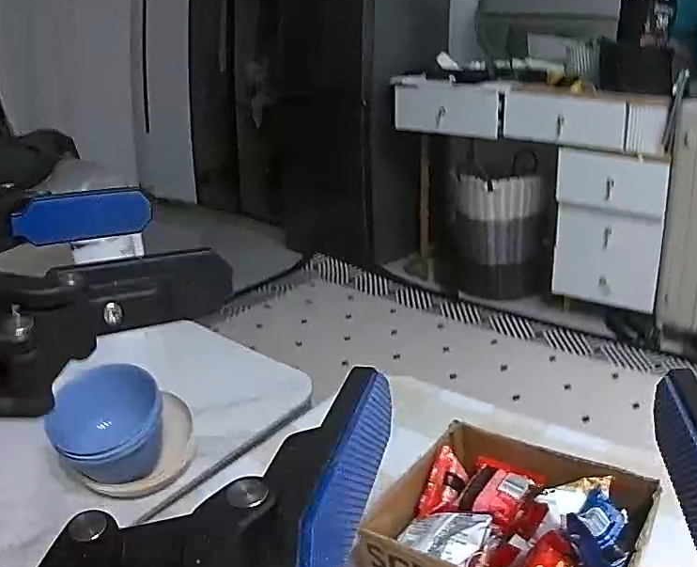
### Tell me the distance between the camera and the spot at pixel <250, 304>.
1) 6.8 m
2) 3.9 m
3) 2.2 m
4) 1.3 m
3

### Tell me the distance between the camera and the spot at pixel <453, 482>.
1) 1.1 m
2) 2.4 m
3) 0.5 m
3

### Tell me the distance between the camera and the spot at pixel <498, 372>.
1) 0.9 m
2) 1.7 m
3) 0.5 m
2

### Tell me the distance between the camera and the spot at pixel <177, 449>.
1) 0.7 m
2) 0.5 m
1

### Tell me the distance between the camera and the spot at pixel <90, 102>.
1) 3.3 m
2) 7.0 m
1

